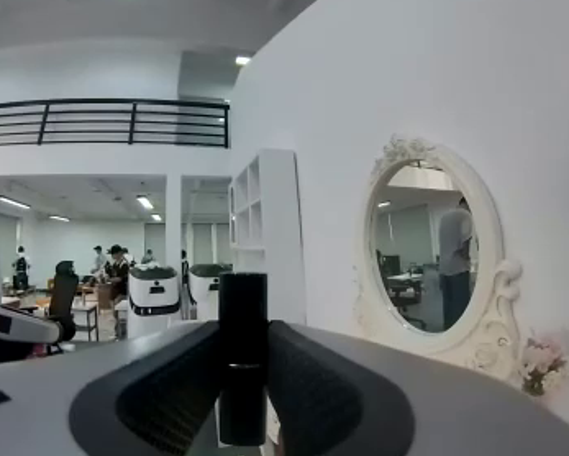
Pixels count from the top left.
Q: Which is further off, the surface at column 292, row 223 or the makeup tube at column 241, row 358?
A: The surface at column 292, row 223
